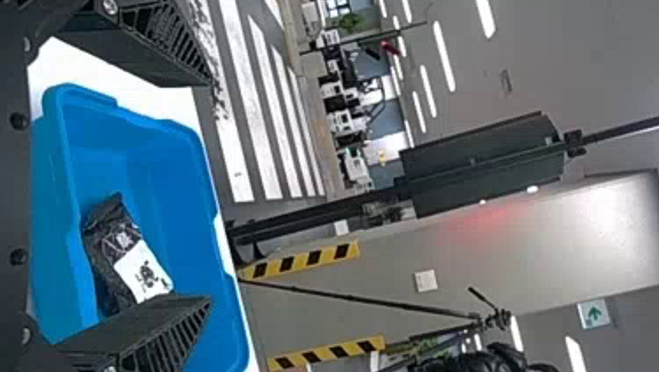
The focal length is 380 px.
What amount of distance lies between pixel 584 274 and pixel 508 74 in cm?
273.2

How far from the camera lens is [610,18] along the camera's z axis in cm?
239.0

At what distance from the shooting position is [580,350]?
3.813 m

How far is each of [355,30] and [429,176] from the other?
796.8cm

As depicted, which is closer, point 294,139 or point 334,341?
point 334,341

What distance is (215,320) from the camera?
1.652 ft

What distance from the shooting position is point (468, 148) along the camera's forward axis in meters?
1.757

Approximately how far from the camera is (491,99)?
5.002 meters

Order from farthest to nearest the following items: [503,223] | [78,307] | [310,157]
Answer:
[310,157] → [503,223] → [78,307]

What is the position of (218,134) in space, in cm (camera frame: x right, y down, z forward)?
(-79.5, -37.4, 280.3)

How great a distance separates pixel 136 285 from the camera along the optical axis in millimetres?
389

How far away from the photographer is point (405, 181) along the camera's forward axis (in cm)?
173.0

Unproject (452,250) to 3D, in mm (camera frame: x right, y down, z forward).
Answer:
(791, 413, 2408)

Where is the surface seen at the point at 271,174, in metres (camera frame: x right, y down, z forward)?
(-0.561, -0.111, 3.778)

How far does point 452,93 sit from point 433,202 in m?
5.817

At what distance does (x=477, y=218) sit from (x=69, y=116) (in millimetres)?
2371

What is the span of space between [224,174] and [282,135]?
6.874ft

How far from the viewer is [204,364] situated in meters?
0.484

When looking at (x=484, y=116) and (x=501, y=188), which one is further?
(x=484, y=116)

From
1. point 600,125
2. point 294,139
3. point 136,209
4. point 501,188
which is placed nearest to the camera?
point 136,209

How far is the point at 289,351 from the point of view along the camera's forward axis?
2562mm

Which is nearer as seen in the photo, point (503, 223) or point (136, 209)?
point (136, 209)

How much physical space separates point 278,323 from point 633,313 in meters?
2.713
